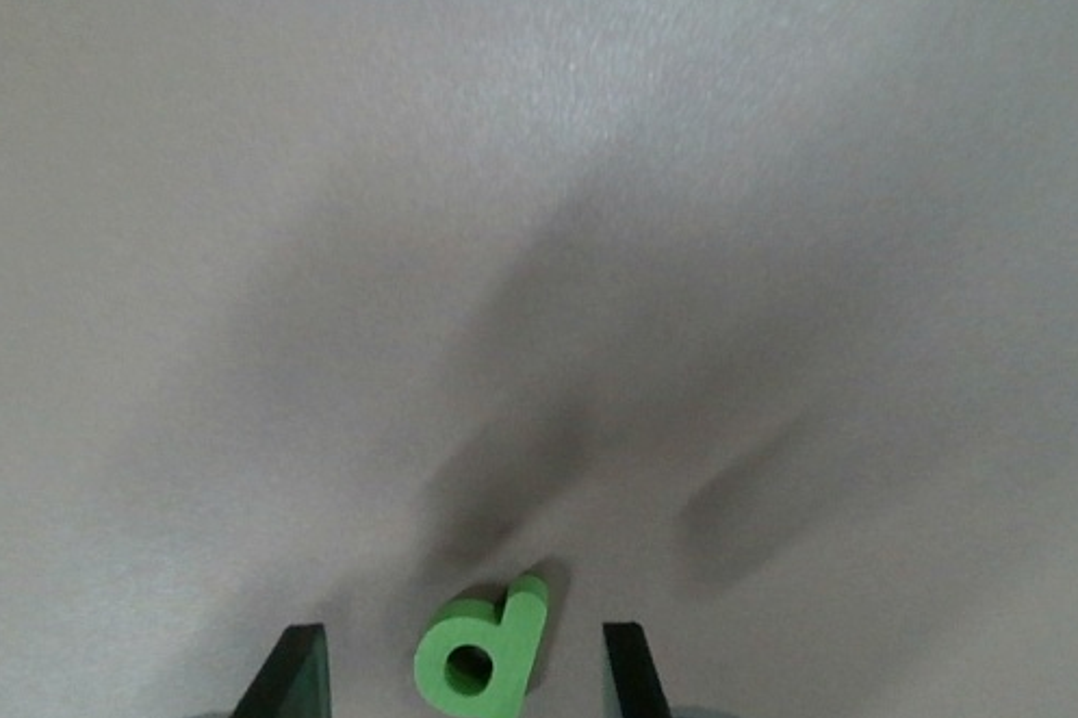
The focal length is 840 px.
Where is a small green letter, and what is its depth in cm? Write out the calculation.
Location: (473, 664)
Edge pixels: (430, 628), (534, 657)
Size in the image = √((534 - 430)² + (657 - 628)²) = 108 px
True size ≈ 2.3 cm
Distance from the camera = focal length × true size / size in the image = 840 × 2.3 / 108 = 17.9 cm
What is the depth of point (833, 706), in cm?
17.9
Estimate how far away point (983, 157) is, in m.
0.157
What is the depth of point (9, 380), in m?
0.183
